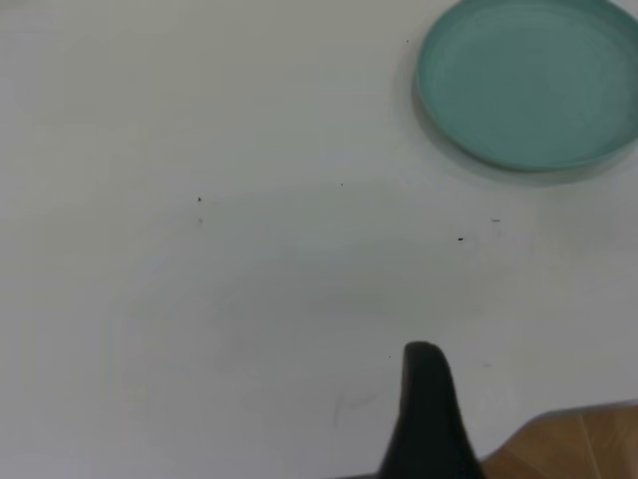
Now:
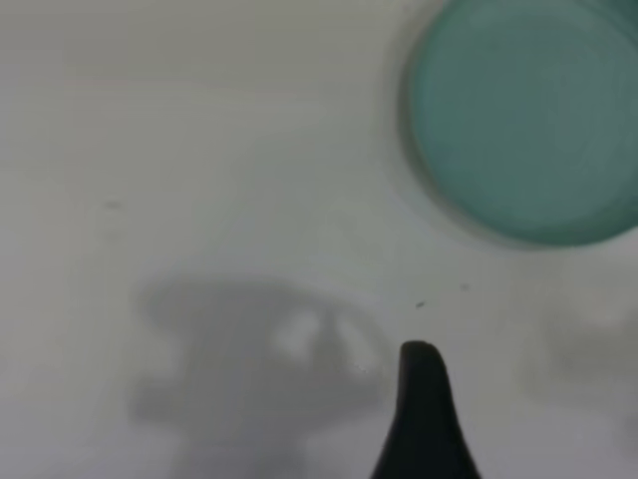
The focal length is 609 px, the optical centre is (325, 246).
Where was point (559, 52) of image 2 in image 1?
[541, 43]
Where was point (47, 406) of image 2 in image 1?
[154, 354]
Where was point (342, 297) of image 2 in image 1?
[393, 241]
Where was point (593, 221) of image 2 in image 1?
[604, 150]
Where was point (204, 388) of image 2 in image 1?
[284, 326]
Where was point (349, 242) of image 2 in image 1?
[393, 200]
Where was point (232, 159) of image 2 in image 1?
[290, 155]
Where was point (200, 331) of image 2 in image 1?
[277, 282]
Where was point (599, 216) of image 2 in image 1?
[609, 146]
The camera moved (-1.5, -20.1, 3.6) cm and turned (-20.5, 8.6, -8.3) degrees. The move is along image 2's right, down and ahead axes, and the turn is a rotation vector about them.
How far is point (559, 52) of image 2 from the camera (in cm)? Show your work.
Match in image 1: (541, 43)
Lens distortion: small
With the camera's turn undone = (541, 43) rotated by (20.5, -8.6, 8.3) degrees = (522, -191)
Shift in y = -191 - 52 = -243 px
Pixels from centre = -191 - 246 = -437 px
Depth = (focal length * move down - pixels from centre * move ahead) / shift = (609 * (-20.1) - (-437) * 3.6) / (-243) = (-12240.9 - (-1573.2)) / (-243) = -10667.7 / (-243) = 43.9 cm
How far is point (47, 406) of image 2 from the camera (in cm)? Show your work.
Match in image 1: (154, 354)
Lens distortion: small
With the camera's turn undone = (154, 354) rotated by (20.5, -8.6, 8.3) degrees = (49, 99)
Shift in y = 99 - 406 = -307 px
Pixels from centre = 99 - 246 = -147 px
Depth = (focal length * move down - pixels from centre * move ahead) / shift = (609 * (-20.1) - (-147) * 3.6) / (-307) = (-12240.9 - (-529.2)) / (-307) = -11711.7 / (-307) = 38.1 cm
